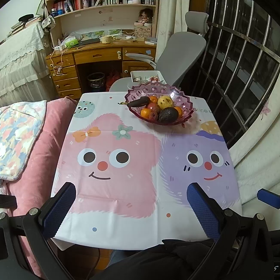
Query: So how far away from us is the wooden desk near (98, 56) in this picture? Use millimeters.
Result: 1073 mm or so.
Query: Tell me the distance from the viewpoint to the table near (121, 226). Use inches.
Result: It's roughly 12.0 in from the lens.
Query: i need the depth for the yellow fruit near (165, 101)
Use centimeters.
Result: Roughly 51.5 cm.
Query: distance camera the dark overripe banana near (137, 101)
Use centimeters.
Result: I'd say 46.0 cm.
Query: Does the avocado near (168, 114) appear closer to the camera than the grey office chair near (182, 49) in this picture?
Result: yes
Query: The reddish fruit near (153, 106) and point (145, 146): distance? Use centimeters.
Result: 14.8 cm or so.
